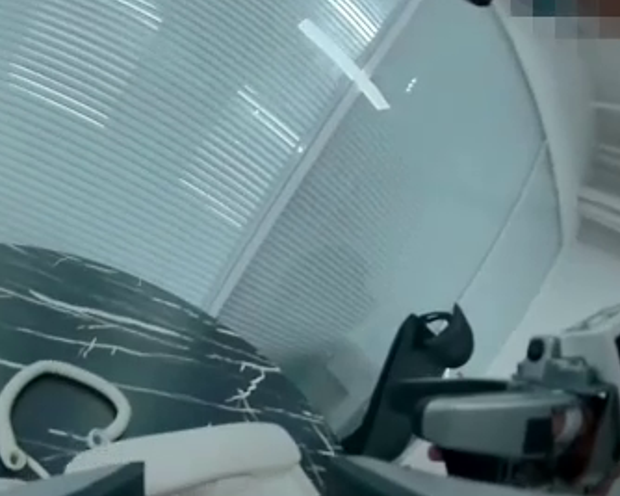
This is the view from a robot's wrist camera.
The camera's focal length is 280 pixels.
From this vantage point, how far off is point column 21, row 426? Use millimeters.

133 millimeters

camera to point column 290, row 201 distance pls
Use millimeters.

852 millimeters

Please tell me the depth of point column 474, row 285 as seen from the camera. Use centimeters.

159.1 centimeters

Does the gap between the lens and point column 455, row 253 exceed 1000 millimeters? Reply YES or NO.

YES

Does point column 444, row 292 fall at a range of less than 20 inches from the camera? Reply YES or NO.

NO

